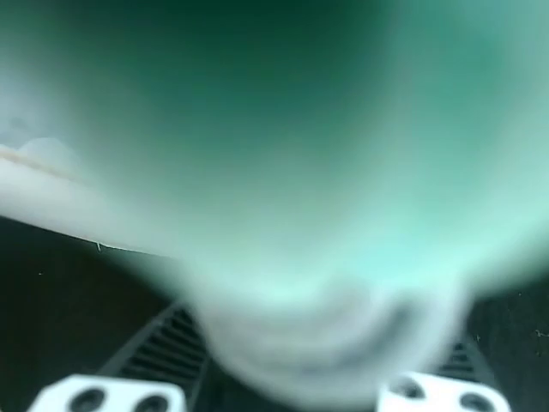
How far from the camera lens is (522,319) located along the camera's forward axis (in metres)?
0.201

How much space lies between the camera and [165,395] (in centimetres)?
7.6

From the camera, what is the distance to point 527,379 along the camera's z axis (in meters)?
0.194

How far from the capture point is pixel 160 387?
3.01 inches

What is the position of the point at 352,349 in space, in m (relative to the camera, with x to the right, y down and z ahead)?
(0.020, 0.037, 0.096)

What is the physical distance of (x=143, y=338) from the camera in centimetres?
9.2

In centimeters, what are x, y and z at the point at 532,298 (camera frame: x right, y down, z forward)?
(13.6, 5.1, 20.4)

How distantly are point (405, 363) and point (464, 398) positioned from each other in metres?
0.014

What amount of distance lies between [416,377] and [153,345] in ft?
0.191

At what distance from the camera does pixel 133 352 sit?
3.43 inches

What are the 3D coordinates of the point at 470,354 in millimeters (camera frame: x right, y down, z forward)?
(45, 35, 89)

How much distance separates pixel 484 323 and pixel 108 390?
189mm

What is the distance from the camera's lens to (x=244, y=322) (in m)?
0.120

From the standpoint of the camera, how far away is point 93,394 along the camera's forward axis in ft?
0.247

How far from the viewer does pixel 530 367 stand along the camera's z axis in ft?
0.640

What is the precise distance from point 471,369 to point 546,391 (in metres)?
0.155
